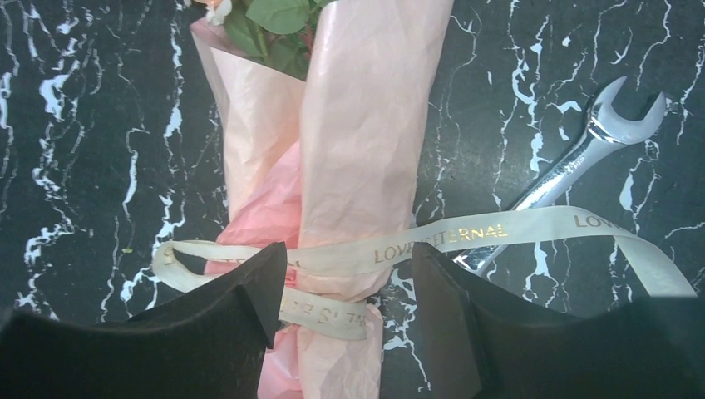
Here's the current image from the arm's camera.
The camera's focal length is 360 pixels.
[request] If the spanner at pixel column 613, row 133 were mistakenly moved to exactly where the bouquet at pixel column 319, row 66 is, would it shift to the left or right?
[reply] Left
[request] Would turning the camera to the left make the spanner at pixel column 613, row 133 drift toward the edge of the frame?
[reply] Yes
